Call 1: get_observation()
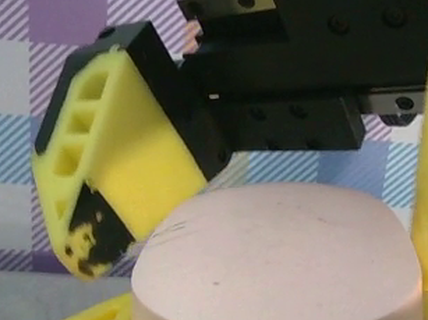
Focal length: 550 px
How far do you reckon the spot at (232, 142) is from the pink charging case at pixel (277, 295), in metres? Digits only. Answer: 0.139
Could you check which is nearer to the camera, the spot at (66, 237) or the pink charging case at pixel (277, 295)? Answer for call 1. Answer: pink charging case at pixel (277, 295)
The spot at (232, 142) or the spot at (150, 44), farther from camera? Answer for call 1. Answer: spot at (232, 142)
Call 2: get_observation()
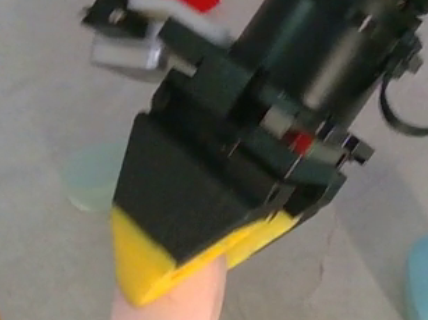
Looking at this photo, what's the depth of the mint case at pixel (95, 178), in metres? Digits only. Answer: 0.363
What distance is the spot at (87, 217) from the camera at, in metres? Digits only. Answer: 0.342
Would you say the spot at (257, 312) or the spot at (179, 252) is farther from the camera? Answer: spot at (257, 312)
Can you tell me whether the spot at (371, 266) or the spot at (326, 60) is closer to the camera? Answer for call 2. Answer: spot at (326, 60)
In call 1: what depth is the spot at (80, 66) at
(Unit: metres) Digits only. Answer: 0.170
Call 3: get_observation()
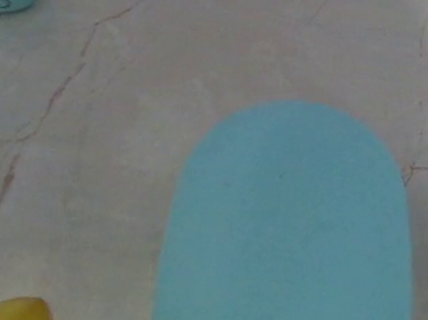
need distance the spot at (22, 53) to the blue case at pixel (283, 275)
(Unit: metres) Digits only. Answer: 0.093
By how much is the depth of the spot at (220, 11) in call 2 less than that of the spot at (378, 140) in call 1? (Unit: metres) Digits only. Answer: 0.156
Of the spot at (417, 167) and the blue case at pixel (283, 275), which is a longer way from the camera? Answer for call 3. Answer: spot at (417, 167)
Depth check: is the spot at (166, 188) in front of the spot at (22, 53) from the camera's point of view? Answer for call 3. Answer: yes
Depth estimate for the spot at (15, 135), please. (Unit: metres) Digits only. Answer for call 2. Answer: 0.404
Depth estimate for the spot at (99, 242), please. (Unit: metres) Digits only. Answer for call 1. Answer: 0.151
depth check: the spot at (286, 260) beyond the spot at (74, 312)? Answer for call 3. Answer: no
